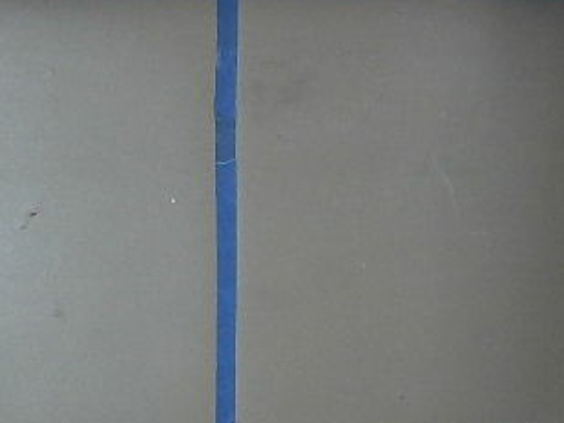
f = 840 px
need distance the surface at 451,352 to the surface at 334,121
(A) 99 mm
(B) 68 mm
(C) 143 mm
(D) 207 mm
(C)
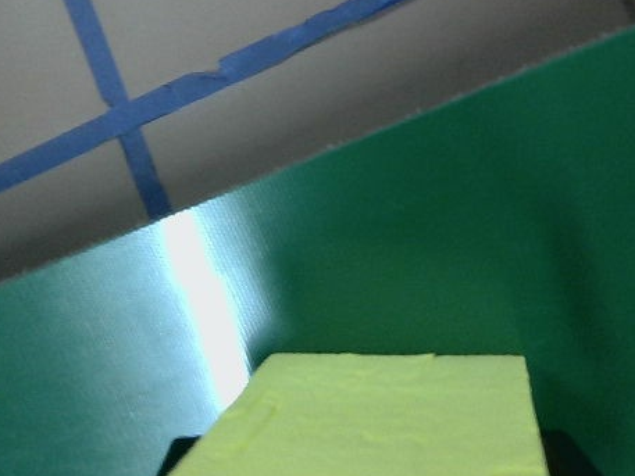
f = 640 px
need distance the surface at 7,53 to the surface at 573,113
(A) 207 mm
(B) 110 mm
(A)
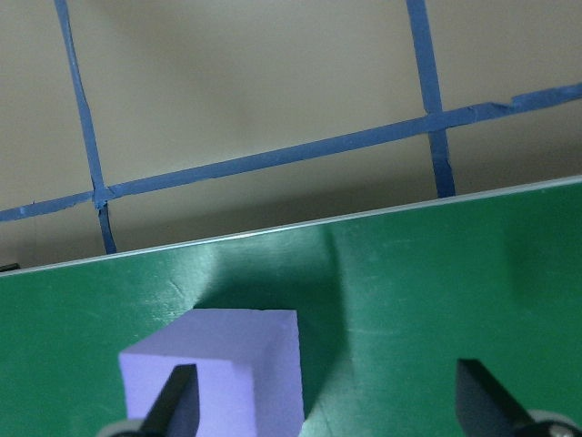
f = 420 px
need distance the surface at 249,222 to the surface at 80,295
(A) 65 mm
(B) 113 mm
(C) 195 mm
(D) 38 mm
(B)
